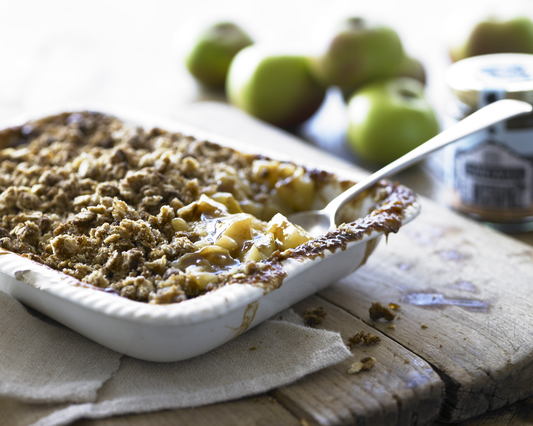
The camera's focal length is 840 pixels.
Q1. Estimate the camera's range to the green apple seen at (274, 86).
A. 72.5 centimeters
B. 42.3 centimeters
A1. A

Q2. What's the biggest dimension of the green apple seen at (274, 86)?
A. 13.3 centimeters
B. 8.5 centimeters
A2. B

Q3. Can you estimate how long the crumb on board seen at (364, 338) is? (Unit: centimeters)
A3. 1.6 centimeters.

